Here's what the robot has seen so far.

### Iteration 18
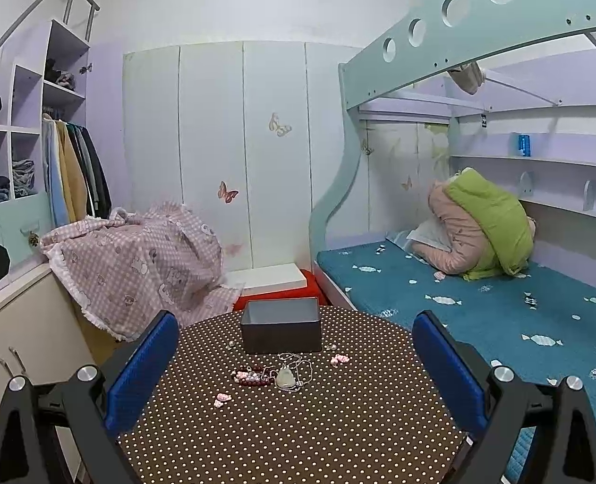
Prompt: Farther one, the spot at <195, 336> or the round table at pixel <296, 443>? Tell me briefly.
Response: The spot at <195, 336> is deeper.

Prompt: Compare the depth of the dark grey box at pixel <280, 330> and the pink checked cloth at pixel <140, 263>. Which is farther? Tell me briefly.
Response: I think the pink checked cloth.

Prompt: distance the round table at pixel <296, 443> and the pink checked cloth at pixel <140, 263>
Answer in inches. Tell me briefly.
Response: Just about 34.2 in.


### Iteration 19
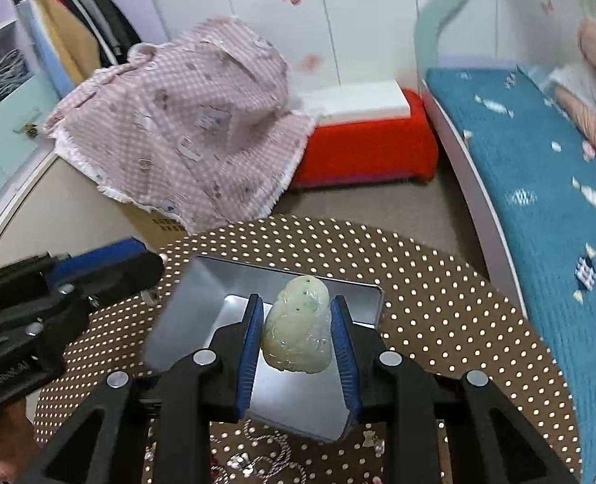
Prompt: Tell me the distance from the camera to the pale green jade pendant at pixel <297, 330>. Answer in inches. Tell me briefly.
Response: It's 4.5 in away.

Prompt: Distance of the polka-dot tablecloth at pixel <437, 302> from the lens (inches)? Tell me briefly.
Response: Depth: 8.3 in.

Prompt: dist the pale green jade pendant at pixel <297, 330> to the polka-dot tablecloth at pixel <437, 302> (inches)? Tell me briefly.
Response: Around 5.9 in.

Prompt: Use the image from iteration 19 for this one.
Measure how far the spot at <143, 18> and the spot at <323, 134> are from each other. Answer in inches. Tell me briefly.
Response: I get 40.2 in.


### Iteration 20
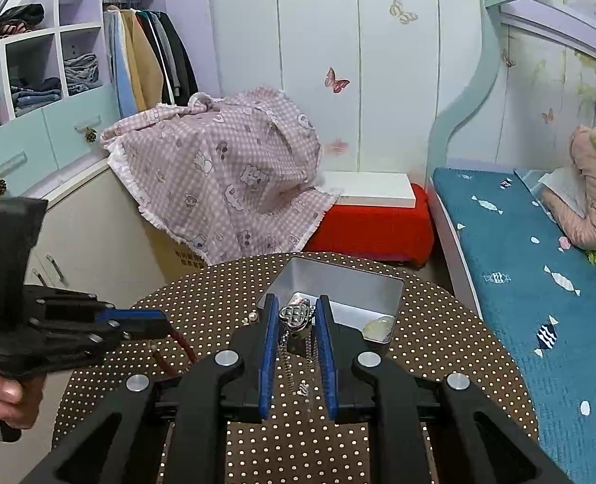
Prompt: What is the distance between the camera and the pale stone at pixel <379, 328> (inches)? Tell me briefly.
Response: It's roughly 12.9 in from the lens.

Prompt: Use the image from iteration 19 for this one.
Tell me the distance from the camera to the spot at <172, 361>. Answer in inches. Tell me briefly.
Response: I'd estimate 6.4 in.

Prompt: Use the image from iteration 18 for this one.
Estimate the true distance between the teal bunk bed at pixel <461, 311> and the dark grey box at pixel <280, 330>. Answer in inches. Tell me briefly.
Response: 35.6 in or so.

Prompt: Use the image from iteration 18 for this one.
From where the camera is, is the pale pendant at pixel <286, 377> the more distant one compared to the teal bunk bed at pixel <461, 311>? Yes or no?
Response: No.

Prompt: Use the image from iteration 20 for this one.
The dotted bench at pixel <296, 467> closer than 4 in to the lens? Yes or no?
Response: No.

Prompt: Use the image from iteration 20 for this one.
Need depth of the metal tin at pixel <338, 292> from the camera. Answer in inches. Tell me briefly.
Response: Roughly 14.4 in.

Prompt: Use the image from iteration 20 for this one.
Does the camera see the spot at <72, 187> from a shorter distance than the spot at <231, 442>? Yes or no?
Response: No.

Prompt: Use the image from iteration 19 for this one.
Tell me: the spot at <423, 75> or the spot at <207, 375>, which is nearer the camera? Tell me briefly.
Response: The spot at <207, 375> is closer.

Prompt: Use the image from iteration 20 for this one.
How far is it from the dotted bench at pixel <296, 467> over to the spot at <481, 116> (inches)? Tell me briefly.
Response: Just about 63.2 in.

